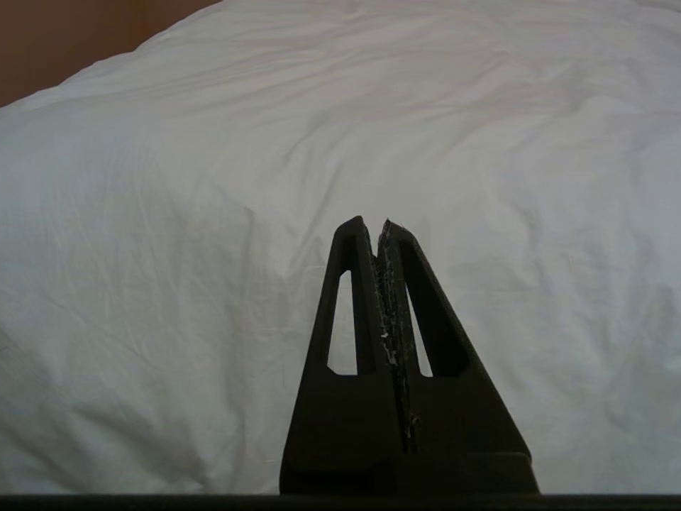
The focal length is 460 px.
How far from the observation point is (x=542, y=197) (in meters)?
0.401

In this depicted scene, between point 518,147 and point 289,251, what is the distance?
242 millimetres

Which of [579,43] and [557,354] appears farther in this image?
[579,43]

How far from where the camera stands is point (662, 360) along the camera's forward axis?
37.2cm

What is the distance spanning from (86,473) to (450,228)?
1.311ft

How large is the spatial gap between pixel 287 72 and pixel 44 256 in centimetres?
38.7

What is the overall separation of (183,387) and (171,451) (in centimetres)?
6.3

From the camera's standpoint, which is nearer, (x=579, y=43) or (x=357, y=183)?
(x=357, y=183)

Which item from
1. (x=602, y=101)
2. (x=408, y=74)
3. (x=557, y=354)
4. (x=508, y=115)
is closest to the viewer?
(x=557, y=354)

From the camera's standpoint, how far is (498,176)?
0.413m

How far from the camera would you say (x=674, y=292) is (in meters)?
0.370

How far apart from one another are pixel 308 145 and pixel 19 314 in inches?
11.88

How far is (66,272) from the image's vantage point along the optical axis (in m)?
0.405

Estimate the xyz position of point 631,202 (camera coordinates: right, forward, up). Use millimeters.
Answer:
(255, 396, 46)

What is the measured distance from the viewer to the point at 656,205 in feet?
1.299

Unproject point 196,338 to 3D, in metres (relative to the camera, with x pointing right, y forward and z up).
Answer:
(-0.126, 0.400, -0.072)

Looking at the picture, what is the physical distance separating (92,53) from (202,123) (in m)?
1.822

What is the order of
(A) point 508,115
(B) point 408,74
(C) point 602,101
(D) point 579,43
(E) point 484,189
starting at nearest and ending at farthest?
(E) point 484,189 < (A) point 508,115 < (C) point 602,101 < (B) point 408,74 < (D) point 579,43

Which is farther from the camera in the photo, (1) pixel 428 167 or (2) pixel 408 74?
(2) pixel 408 74

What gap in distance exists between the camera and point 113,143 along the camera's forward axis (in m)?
0.444

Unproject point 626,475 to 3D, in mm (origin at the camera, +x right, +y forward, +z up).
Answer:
(256, 403, -197)

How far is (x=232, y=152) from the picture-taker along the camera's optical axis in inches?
17.18

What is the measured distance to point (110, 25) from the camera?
2012mm
